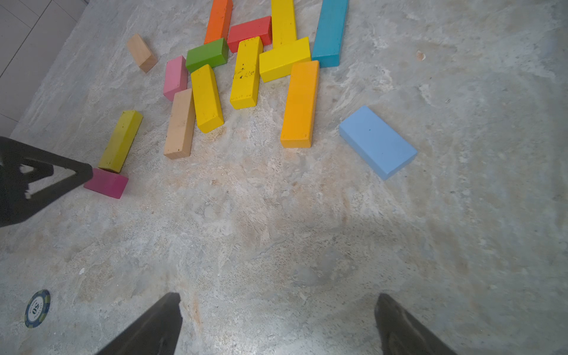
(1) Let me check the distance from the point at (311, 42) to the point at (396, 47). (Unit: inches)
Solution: 3.8 inches
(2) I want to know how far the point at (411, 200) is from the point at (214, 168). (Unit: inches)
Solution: 7.8 inches
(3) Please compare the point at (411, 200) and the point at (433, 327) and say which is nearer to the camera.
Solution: the point at (433, 327)
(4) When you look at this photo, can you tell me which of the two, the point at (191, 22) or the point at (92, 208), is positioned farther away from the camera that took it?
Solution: the point at (191, 22)
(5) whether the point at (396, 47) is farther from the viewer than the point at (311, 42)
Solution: nope
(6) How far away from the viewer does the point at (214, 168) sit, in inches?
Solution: 9.3 inches
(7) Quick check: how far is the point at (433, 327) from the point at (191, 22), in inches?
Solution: 19.5 inches
